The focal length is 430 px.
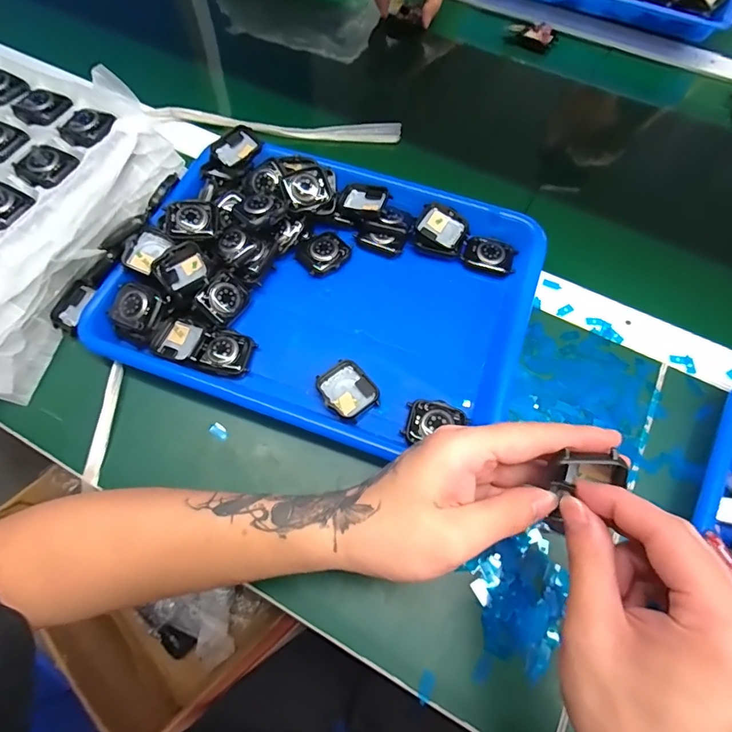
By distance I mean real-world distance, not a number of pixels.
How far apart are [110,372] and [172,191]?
0.174m

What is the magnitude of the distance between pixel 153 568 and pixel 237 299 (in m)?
0.205

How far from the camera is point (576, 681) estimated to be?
180 millimetres

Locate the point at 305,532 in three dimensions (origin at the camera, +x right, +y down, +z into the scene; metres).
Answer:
(-0.032, 0.087, 0.226)

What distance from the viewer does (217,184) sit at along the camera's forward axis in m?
0.384

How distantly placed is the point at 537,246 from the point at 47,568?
16.17 inches

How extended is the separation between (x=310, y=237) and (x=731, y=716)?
386 millimetres

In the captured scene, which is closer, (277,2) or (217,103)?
(277,2)

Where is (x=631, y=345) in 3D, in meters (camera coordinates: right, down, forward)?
(0.225, -0.018, 0.366)

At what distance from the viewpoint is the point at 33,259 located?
325mm

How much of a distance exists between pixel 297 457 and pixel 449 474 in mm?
152

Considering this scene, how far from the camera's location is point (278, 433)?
33.1 centimetres

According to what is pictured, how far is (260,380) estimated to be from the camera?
0.346 meters

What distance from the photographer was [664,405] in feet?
1.130

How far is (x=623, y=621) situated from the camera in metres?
0.181

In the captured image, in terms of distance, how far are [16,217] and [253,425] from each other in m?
0.241

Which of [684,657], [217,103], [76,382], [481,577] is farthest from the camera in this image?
[217,103]

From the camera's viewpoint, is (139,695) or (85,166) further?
(139,695)

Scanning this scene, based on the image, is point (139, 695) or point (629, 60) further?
point (139, 695)

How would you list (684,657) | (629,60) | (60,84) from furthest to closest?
(629,60)
(60,84)
(684,657)

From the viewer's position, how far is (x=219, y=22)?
83.9 centimetres

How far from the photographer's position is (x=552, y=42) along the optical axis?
54.7cm

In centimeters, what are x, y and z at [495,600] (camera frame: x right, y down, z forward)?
(8.6, 15.6, 28.7)
